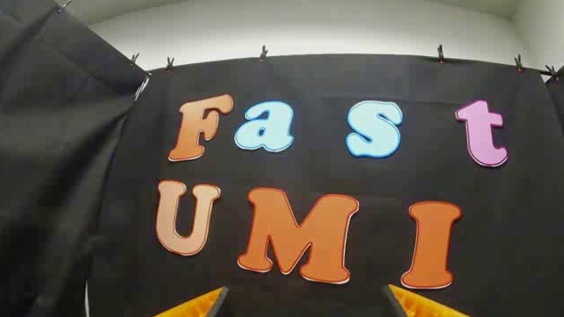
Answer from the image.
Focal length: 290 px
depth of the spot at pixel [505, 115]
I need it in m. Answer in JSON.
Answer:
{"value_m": 0.817}
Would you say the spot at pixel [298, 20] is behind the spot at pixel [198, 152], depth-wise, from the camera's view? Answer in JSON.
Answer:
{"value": true}
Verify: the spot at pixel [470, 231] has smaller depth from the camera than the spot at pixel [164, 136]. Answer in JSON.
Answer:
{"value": true}
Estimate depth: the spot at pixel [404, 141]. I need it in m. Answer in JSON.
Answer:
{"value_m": 0.895}
